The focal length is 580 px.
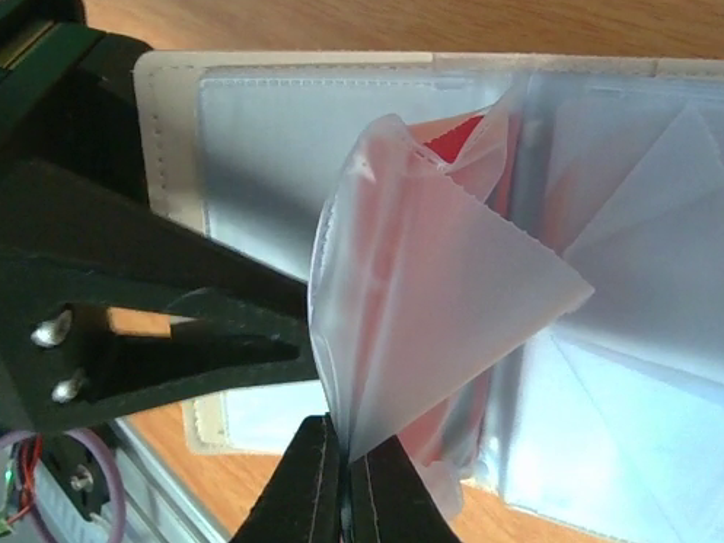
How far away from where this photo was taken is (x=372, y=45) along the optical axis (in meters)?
0.17

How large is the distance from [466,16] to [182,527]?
10.62 inches

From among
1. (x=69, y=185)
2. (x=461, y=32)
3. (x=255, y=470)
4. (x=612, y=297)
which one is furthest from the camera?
(x=255, y=470)

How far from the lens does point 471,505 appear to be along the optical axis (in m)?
0.18

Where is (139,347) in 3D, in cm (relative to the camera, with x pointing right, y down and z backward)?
(-5.0, 1.7, -12.9)

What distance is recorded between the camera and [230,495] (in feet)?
0.85

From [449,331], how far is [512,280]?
1.5 cm

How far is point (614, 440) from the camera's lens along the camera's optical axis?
0.13m

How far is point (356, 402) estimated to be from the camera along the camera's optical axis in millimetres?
93

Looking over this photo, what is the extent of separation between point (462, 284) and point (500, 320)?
0.40 inches

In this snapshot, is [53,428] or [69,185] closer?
[69,185]

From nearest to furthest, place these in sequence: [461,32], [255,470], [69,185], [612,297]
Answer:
[69,185]
[612,297]
[461,32]
[255,470]

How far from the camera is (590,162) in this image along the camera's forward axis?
112 mm

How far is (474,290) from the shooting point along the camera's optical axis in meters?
0.10

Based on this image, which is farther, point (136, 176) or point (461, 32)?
point (461, 32)

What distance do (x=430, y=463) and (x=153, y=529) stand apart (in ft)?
0.78

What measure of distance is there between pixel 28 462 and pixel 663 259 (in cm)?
36.4

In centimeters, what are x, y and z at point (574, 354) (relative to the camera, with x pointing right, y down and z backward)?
(4.6, 1.8, -12.8)

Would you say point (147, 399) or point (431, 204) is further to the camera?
point (147, 399)

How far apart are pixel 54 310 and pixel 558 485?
11.7 centimetres

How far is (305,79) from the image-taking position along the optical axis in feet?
0.36

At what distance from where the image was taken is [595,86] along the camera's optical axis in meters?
0.11

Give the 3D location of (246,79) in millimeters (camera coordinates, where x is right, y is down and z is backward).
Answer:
(-23, -39, -112)
